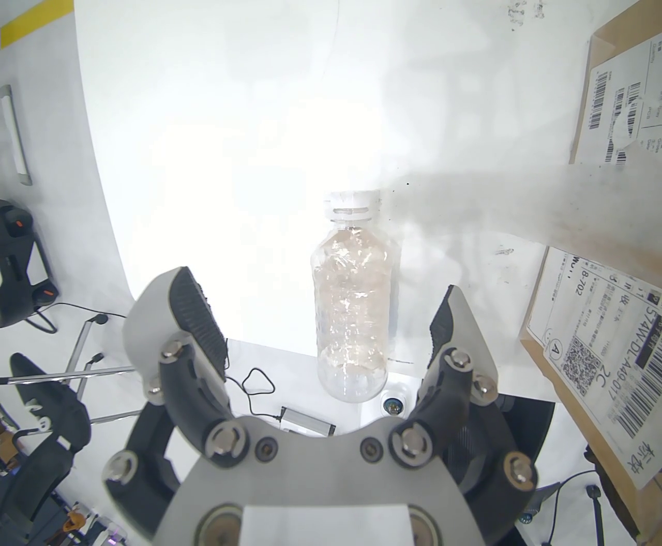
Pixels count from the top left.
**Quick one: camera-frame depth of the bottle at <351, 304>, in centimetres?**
That's 20.2 cm.

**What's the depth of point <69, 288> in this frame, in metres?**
Close to 1.414 m.

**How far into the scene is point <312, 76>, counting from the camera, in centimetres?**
The camera is 18.8 cm from point <312, 76>.

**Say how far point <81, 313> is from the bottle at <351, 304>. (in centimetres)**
~199.4 cm

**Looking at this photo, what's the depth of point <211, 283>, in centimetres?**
The depth is 29.1 cm.

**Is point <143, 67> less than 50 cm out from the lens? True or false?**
true

